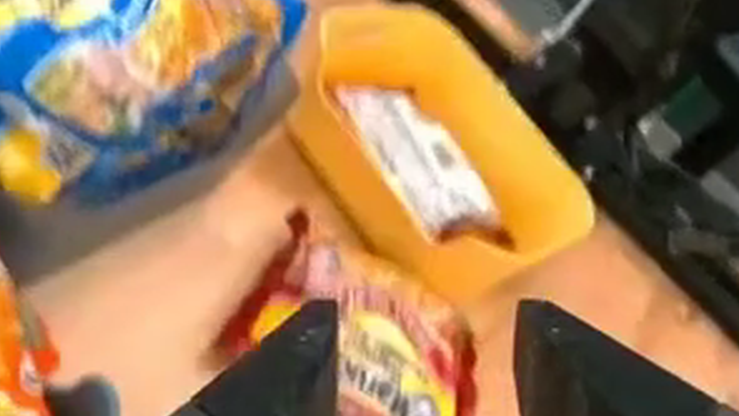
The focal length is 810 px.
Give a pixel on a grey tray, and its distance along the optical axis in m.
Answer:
(73, 214), 0.346 m

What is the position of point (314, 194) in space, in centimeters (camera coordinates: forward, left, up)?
(53.8, 3.7, 0.9)

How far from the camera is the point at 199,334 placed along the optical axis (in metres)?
0.42

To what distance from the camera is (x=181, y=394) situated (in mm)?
391

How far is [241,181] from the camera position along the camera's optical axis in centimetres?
50.6

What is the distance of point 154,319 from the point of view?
1.339 feet

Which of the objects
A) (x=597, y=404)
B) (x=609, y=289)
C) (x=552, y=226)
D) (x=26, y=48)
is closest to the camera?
(x=597, y=404)

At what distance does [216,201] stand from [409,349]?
5.65 inches

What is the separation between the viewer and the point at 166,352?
40.1cm

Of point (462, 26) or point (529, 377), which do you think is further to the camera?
point (462, 26)

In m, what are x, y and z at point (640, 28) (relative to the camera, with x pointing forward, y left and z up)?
(0.651, -0.216, 0.144)

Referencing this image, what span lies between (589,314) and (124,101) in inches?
16.91

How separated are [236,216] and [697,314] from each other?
45.4cm

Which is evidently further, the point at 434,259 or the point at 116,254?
the point at 434,259

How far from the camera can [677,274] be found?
2.411 feet

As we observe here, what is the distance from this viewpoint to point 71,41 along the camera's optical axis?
32.7 cm

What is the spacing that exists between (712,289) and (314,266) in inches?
17.41

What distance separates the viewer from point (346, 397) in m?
0.42
